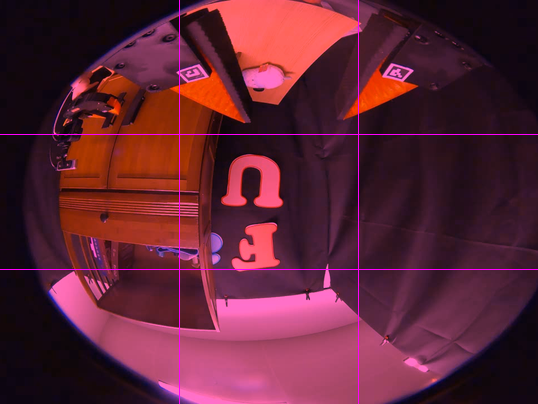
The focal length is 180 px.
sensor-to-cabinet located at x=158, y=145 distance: 0.384 metres
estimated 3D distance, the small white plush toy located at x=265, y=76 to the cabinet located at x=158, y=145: 0.483 metres
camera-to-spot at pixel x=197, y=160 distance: 0.410 metres
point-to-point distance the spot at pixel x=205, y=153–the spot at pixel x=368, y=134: 0.684 metres
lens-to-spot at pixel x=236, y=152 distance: 0.941 metres
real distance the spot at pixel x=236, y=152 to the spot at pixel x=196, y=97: 0.880 metres
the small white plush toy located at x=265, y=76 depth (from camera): 0.534 metres
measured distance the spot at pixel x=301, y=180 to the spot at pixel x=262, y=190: 0.259 metres
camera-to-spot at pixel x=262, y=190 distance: 0.975 metres
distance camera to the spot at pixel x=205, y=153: 0.431 metres
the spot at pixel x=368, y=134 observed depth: 0.667 metres
